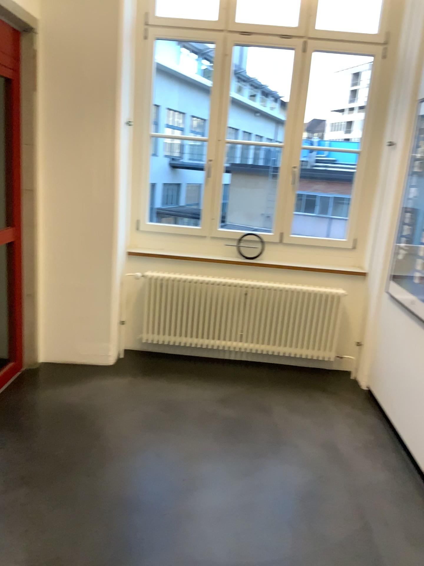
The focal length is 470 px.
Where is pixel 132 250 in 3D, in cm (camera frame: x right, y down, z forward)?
(-67, -23, 399)

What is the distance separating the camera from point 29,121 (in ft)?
10.6

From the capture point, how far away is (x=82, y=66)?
327cm

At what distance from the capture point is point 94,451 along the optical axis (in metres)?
2.63

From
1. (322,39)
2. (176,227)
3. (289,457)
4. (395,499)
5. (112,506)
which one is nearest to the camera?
(112,506)

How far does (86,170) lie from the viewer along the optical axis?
11.3 ft

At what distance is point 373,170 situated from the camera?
3.83 metres

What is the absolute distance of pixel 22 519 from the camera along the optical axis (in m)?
2.11

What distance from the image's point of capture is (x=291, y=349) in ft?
12.8

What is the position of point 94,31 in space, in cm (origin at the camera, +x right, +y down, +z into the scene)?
(-79, -167, 321)

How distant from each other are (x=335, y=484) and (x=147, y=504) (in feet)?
3.32

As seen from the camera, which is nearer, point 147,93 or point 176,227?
point 147,93

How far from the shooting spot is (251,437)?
2.92 m

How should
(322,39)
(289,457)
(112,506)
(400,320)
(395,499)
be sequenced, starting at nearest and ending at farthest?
(112,506)
(395,499)
(289,457)
(400,320)
(322,39)

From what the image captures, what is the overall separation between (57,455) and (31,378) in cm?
102

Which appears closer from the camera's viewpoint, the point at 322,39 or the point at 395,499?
the point at 395,499

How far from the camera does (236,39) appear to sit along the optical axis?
12.1 feet

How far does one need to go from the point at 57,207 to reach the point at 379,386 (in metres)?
2.69

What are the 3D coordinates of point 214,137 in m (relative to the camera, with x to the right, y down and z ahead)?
(0.02, -1.15, 3.87)

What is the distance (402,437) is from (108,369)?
2159 mm

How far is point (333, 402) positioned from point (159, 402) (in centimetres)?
127

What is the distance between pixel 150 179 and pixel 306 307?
169 cm

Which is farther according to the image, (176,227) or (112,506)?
(176,227)
